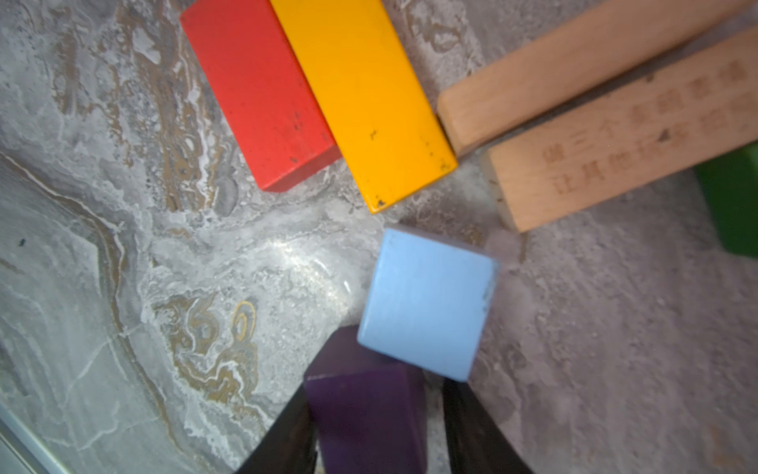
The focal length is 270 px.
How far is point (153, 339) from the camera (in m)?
0.119
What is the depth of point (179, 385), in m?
0.119
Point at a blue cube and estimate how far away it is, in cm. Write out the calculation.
Position in the image: (432, 285)
Edges: (371, 286), (485, 319)
Size in the image = sqrt((485 - 371)^2 + (319 - 286)^2) = 119 px
True size ≈ 2.9 cm
Depth = focal length * true size / size in the image = 270 * 2.9 / 119 = 6.6 cm
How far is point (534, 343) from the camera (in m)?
0.092
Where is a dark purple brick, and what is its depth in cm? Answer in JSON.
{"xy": [364, 390], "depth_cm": 7.0}
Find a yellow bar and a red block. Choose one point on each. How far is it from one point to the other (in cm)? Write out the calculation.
Yellow bar: at (383, 122), depth ≈ 7.9 cm
Red block: at (238, 40), depth ≈ 8.5 cm
Gap across the image ≈ 5.4 cm
Depth gap = 8.5 - 7.9 = 0.6 cm
Straight-line distance = sqrt(gap across the image^2 + depth gap^2) = sqrt(5.4^2 + 0.6^2) = 5.4 cm
